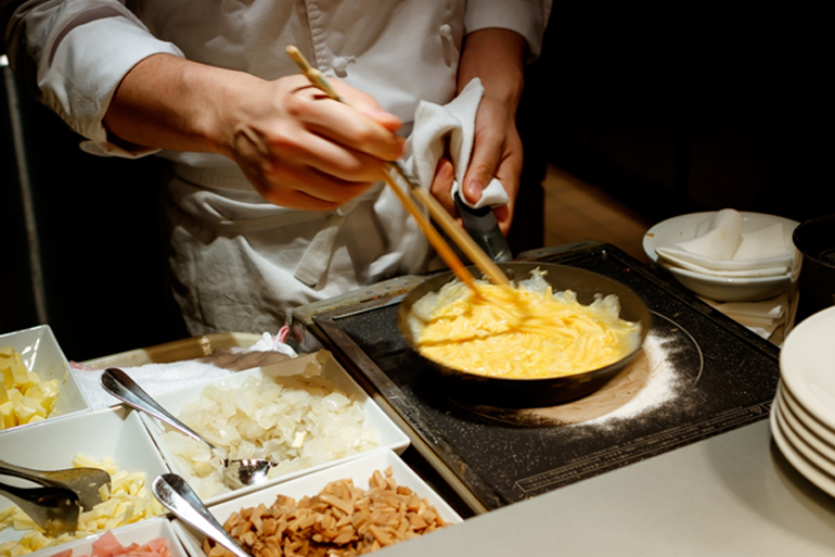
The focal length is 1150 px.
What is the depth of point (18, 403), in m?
1.02
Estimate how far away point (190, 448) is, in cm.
94.6
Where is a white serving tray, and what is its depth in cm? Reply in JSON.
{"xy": [277, 370], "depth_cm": 103.8}
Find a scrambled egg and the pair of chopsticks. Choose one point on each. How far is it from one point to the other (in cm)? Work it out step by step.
Scrambled egg: pixel (521, 330), depth ~ 102.8 cm
Pair of chopsticks: pixel (425, 200), depth ~ 95.8 cm
Difference in the image plane ~ 14.1 cm
Depth difference = 102.8 - 95.8 = 7.0 cm
Straight-line distance = sqrt(difference in the image plane**2 + depth difference**2) = sqrt(14.1**2 + 7.0**2) = 15.7 cm
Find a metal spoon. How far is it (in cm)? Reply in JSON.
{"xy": [151, 406], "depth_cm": 96.9}
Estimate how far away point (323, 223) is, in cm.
126.9
